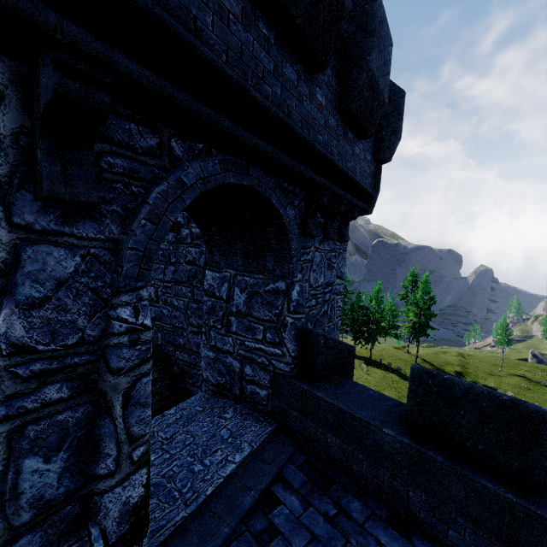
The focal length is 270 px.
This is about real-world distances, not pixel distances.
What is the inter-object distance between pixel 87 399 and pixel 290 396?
136 inches

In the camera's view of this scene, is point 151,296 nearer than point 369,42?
No

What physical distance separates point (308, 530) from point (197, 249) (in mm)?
6985

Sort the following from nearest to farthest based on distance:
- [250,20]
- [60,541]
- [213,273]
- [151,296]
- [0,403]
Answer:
[0,403], [60,541], [250,20], [213,273], [151,296]

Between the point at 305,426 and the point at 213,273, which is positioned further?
the point at 213,273

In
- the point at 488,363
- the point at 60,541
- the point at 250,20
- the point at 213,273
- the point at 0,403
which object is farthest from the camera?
the point at 488,363

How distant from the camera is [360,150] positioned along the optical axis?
6.04 metres

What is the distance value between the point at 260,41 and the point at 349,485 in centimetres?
576

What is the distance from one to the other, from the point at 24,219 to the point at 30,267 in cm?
32

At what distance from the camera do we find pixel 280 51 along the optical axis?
10.3 feet

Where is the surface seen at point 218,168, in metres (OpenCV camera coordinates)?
(-0.62, -1.17, 3.07)

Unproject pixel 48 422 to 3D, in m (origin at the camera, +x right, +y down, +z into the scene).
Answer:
(-1.66, 1.10, 2.02)

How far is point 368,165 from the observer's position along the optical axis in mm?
6742

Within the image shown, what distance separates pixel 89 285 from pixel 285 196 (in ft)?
10.4

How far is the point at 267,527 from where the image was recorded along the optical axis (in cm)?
336

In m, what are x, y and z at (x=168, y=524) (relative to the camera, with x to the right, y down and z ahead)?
(-1.24, 2.98, 3.24)

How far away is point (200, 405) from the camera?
5656 mm

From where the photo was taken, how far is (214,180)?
3.03 meters

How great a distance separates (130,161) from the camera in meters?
2.32

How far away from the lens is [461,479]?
3.05m

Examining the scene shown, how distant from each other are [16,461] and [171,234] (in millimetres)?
7828

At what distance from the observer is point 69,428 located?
215 centimetres

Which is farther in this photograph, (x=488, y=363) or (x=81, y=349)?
(x=488, y=363)
